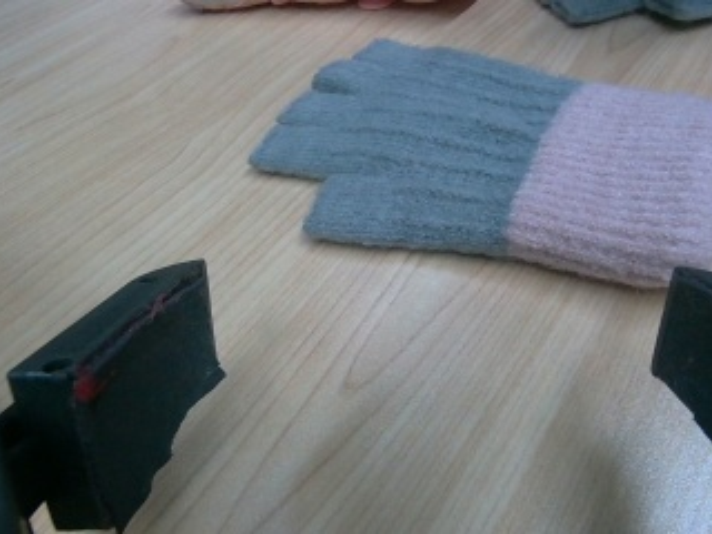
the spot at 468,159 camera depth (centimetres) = 16.0
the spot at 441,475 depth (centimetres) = 10.9
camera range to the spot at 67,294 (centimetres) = 16.8
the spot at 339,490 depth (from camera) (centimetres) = 11.1
